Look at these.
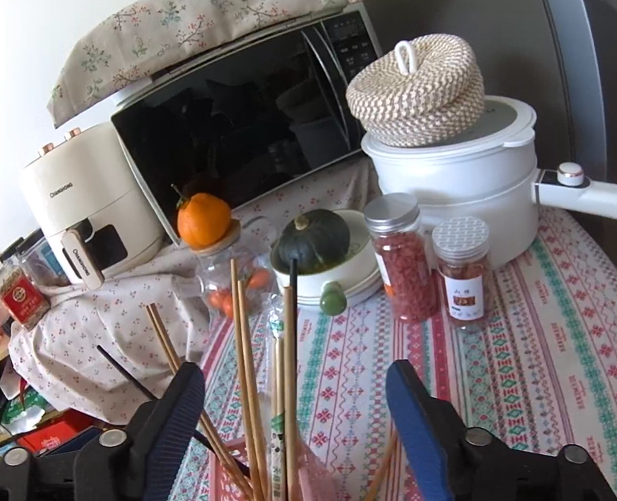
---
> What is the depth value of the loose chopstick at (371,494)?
It's roughly 249 mm from the lens.
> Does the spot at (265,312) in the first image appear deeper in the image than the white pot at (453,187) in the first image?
yes
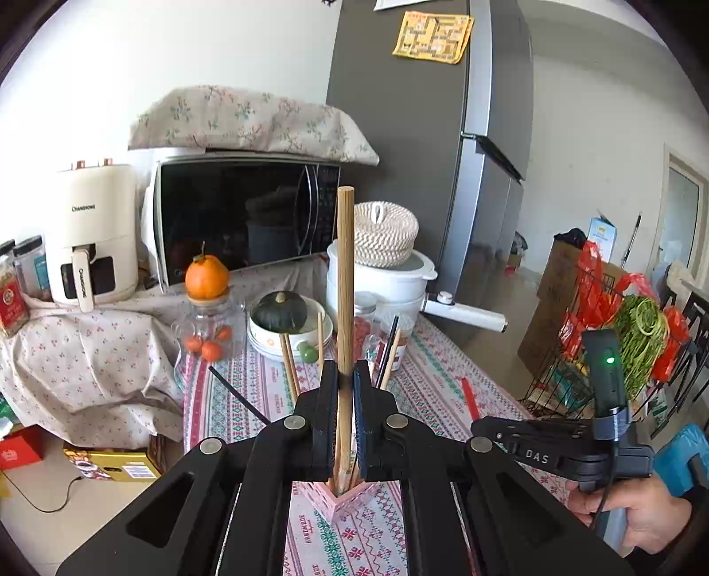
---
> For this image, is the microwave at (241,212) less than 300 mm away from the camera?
no
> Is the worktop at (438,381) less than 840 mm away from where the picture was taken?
yes
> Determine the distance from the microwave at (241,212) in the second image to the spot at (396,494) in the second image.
About 575 mm.
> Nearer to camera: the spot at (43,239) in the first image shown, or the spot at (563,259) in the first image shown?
The spot at (563,259) in the first image shown, it seems.
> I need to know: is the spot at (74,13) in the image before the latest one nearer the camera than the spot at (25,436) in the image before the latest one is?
yes
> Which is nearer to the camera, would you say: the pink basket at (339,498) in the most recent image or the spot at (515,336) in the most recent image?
The pink basket at (339,498) in the most recent image is closer to the camera.
